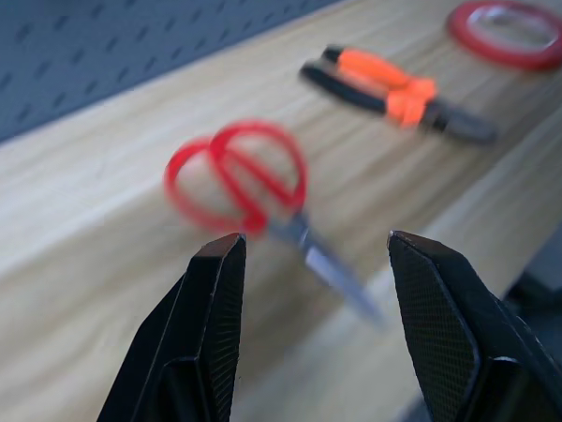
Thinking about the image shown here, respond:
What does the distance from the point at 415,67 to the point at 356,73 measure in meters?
0.057

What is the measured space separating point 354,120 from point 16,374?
0.257m

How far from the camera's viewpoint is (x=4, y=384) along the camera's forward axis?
16.6cm

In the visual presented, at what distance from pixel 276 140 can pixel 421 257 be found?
20.0 cm

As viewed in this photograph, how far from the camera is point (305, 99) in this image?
297 mm

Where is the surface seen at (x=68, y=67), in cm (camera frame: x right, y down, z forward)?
(-15.3, -10.4, 26.5)

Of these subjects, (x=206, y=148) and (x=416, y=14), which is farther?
(x=416, y=14)

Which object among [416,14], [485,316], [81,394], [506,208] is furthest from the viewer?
[416,14]

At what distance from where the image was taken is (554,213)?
0.756 ft

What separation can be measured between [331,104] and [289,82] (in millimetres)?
44

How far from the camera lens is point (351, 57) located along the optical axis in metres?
0.310

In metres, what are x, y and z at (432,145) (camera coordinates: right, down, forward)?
(0.109, -0.047, 0.266)

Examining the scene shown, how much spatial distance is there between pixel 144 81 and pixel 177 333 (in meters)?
0.294

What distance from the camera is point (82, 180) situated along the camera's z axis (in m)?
0.241

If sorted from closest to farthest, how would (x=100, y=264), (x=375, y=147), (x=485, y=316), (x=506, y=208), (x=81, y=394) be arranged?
(x=485, y=316) < (x=81, y=394) < (x=100, y=264) < (x=506, y=208) < (x=375, y=147)

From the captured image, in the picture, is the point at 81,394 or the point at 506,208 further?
the point at 506,208

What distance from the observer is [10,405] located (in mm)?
161

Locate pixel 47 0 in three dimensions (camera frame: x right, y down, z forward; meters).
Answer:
(-0.147, -0.133, 0.231)

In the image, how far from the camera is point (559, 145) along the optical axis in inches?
10.48

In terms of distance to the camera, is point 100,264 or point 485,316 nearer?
point 485,316

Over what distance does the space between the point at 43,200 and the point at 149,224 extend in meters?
0.073

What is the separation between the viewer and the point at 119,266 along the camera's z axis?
0.667 ft

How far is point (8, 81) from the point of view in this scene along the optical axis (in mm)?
246
